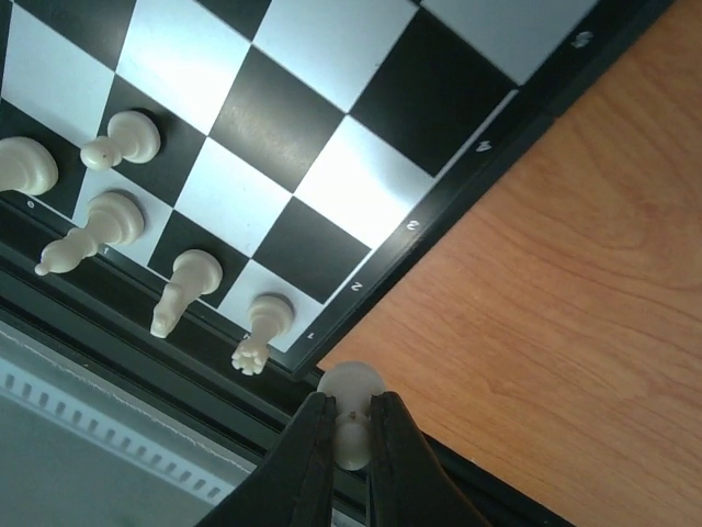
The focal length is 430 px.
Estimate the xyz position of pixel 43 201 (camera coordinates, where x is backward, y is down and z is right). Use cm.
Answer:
(-15.7, -2.3, -11.4)

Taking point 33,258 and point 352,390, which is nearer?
point 352,390

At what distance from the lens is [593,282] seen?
0.153 m

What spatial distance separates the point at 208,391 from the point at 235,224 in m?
0.123

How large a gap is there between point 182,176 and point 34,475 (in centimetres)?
31.4

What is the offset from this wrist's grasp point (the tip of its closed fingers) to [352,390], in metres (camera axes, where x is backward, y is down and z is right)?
(-0.002, -0.005, -0.001)

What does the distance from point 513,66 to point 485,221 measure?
5.4cm

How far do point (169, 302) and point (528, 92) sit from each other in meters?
0.122

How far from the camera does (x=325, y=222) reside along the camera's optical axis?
5.57 inches

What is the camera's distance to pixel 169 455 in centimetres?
26.8

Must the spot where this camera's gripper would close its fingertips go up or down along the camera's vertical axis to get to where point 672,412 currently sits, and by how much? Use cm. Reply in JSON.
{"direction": "down", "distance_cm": 2.9}

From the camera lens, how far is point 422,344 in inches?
7.22

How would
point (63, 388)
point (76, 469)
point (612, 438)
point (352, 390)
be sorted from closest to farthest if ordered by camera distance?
point (352, 390) < point (612, 438) < point (63, 388) < point (76, 469)

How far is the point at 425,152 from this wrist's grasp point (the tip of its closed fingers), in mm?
74

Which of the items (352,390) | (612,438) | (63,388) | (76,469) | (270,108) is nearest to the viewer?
(352,390)

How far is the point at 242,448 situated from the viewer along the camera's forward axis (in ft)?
0.817

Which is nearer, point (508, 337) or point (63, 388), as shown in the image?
point (508, 337)

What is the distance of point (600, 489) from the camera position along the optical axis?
0.699ft

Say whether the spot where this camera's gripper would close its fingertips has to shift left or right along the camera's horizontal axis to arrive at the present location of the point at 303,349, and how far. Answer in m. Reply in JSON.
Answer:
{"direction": "left", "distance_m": 0.021}

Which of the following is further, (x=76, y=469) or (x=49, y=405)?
(x=76, y=469)

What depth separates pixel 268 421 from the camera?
0.235 m

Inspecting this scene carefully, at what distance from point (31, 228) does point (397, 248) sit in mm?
167

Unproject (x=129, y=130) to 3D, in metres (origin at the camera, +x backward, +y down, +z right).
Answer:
(-0.127, -0.040, -0.066)

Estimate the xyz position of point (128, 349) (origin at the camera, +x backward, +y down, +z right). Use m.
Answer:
(-0.223, 0.045, -0.117)

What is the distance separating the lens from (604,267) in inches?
5.87

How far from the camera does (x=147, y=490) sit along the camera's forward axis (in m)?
0.300

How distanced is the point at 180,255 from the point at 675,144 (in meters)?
0.166
